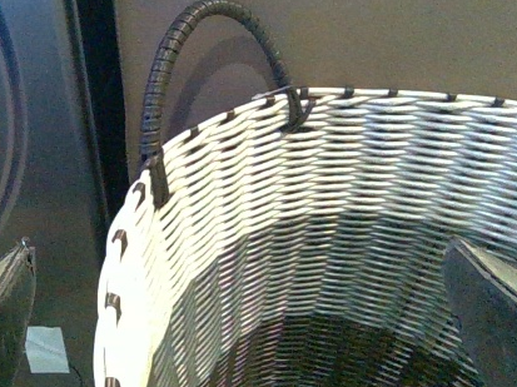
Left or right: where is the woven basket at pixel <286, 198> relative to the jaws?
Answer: right
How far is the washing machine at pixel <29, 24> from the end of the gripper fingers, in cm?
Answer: 28.3cm
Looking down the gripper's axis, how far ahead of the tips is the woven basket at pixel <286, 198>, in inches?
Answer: 10.2in
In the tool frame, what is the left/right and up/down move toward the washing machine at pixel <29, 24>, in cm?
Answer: left 11.5cm, then down 3.1cm
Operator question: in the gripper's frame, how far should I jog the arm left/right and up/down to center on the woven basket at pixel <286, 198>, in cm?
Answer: right 7.4cm, then down 17.9cm
